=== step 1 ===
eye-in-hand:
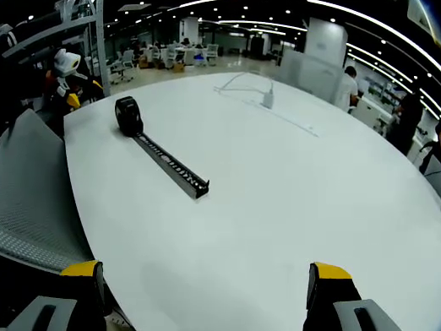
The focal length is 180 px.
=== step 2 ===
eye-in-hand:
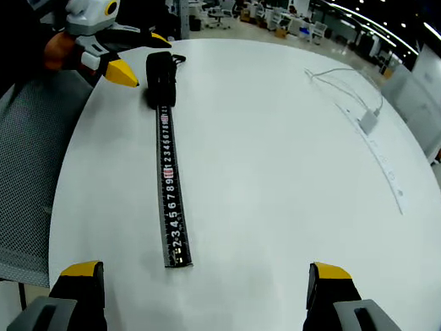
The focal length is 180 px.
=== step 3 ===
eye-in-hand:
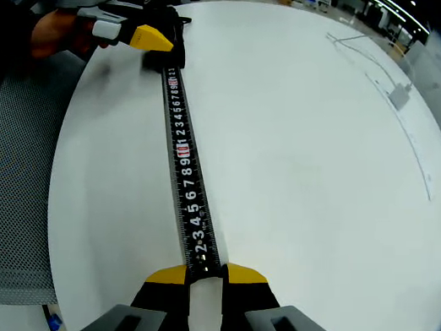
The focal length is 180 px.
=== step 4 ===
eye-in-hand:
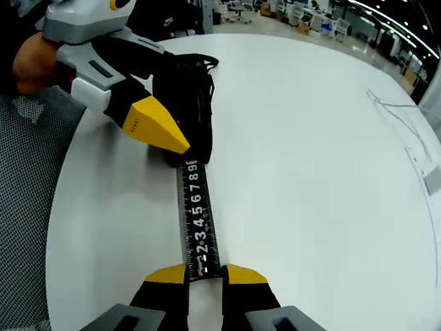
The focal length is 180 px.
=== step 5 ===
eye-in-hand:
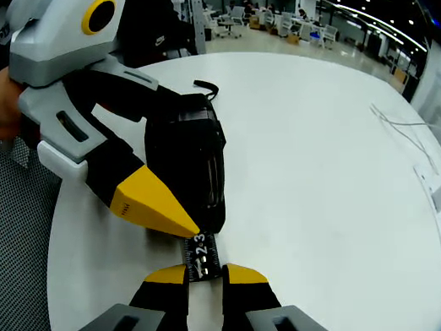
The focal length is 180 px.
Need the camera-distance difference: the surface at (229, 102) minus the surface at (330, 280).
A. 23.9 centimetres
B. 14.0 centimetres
B.

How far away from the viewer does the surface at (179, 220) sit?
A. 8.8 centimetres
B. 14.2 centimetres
A.

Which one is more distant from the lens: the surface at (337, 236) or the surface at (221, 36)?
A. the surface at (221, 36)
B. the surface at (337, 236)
A.

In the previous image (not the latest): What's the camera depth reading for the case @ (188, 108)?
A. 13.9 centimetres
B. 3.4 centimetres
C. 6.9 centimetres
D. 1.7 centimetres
A.

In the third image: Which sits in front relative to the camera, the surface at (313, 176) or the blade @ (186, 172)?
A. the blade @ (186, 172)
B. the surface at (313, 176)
A.

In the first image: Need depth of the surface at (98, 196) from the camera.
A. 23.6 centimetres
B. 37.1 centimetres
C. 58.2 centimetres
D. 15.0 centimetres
A.

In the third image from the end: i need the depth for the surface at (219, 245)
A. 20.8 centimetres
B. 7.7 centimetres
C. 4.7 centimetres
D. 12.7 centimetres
D.

